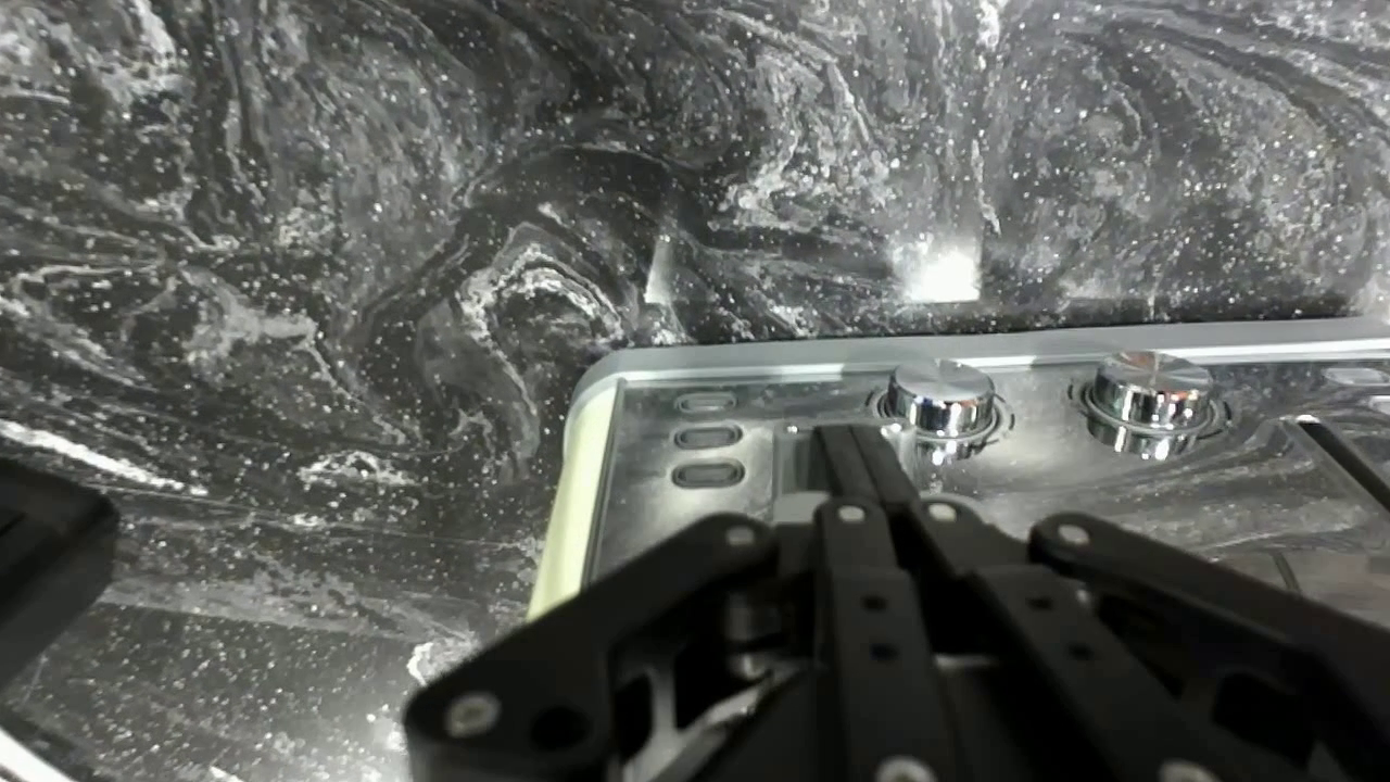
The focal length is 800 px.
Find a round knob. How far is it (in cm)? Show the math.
Pixel: (938, 394)
Edge pixels: (888, 384), (991, 410)
Size in the image = √((991 − 888)² + (410 − 384)²) = 106 px
Actual size ≈ 2.7 cm
Distance from the camera = focal length × actual size / size in the image = 800 × 2.7 / 106 = 20.4 cm
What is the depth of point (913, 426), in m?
0.214
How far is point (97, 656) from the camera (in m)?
0.333
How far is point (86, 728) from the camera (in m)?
0.351
